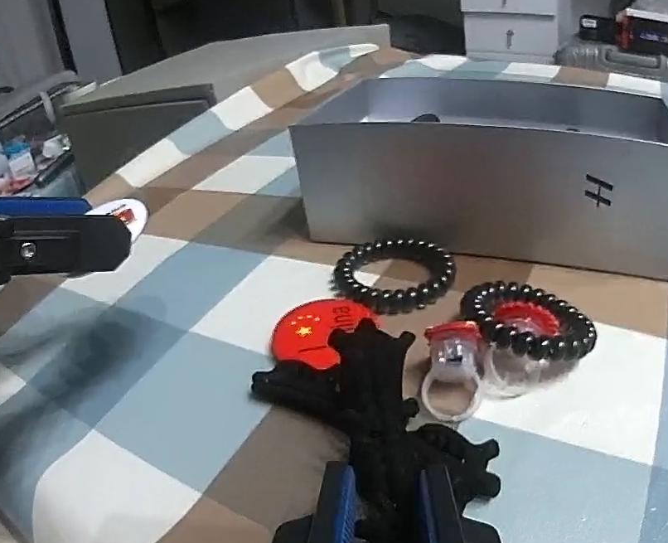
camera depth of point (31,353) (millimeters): 233
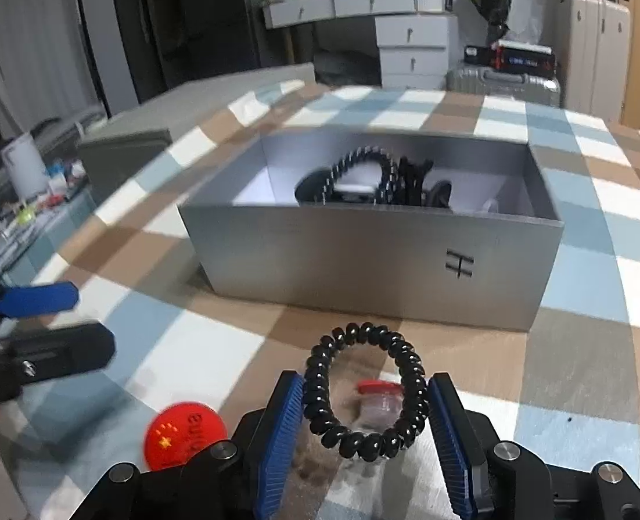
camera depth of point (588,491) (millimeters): 50
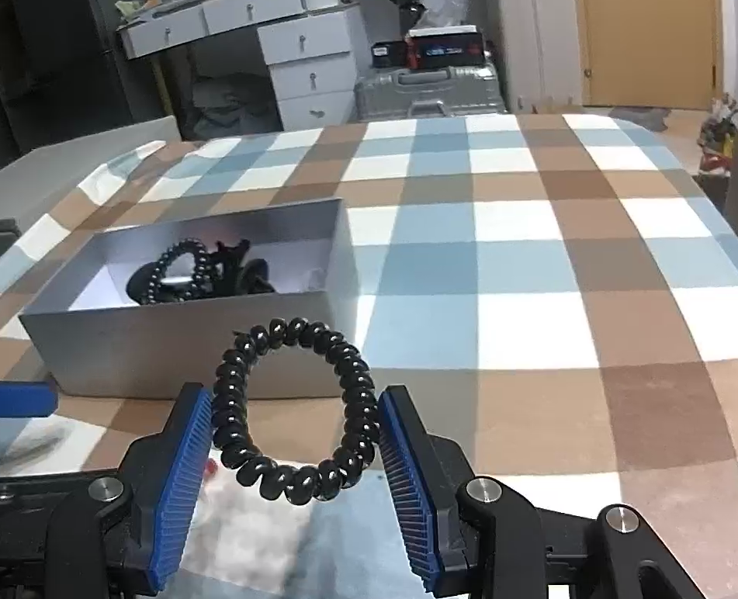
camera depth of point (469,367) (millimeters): 240
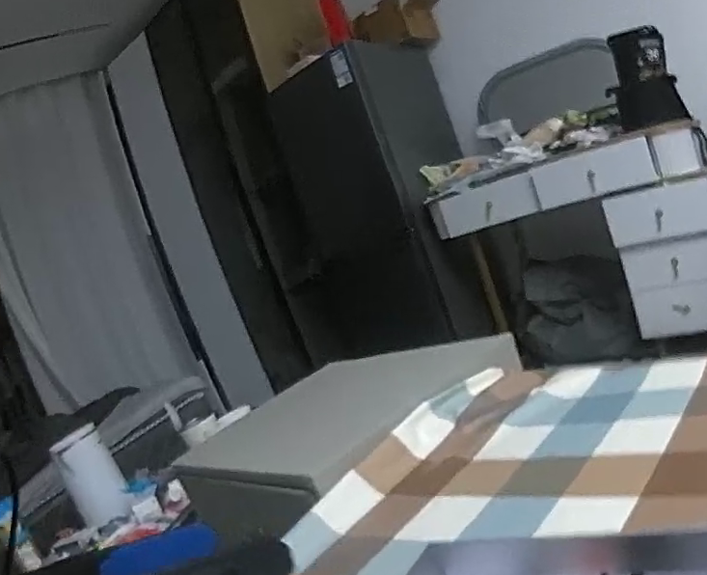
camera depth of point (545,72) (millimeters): 2075
